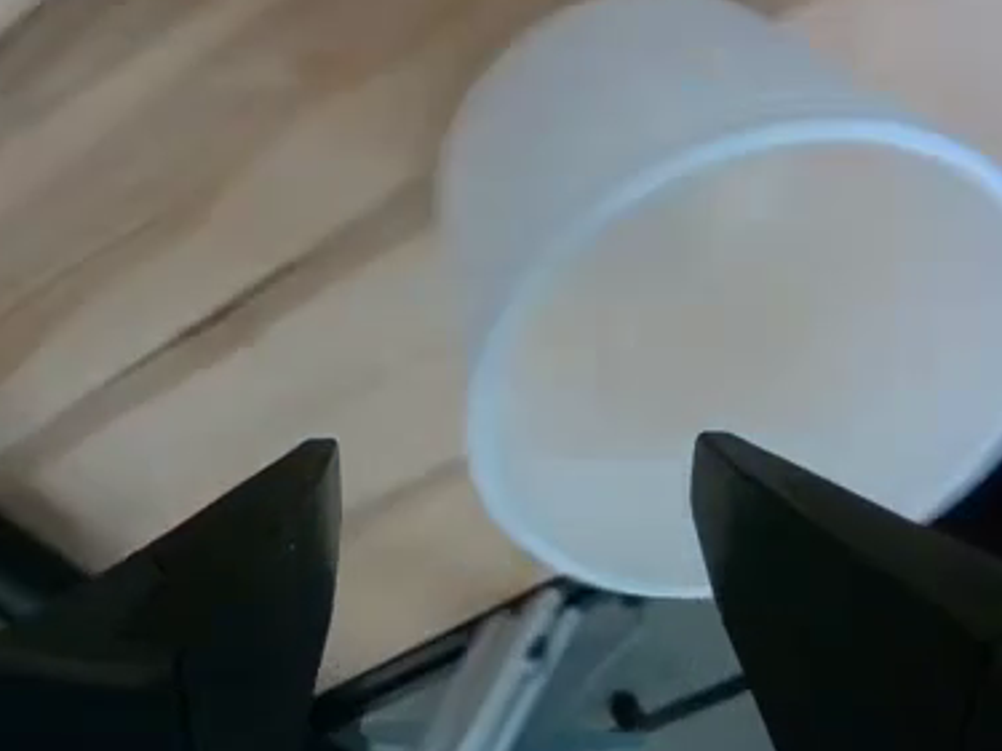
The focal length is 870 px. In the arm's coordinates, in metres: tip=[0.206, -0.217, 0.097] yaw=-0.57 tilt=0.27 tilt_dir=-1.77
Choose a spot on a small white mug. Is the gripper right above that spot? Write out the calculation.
Small white mug: at (872, 247)
Where the gripper would land: (440, 181)
Gap right in the picture ≈ 0.074 m
Gap up in the picture ≈ 0.001 m
Picture right, in the arm's axes = (cos(yaw), sin(yaw)) = (cos(-0.57), sin(-0.57)) = (0.842, -0.540)
Picture up, in the arm's axes = (-sin(yaw), cos(yaw)) = (0.540, 0.842)
Move = gap right * picture right + gap up * picture up = 0.074 * (0.842, -0.540) + 0.001 * (0.540, 0.842) = (0.063, -0.039) m
Goal = tip + move = (0.206, -0.217) + (0.063, -0.039) = (0.269, -0.256) m
Length of the move = sqrt(0.063^2 + (-0.039)^2) = 0.074 m
Lined up (within 0.02 m)? 0.074 >= 0.02, so no
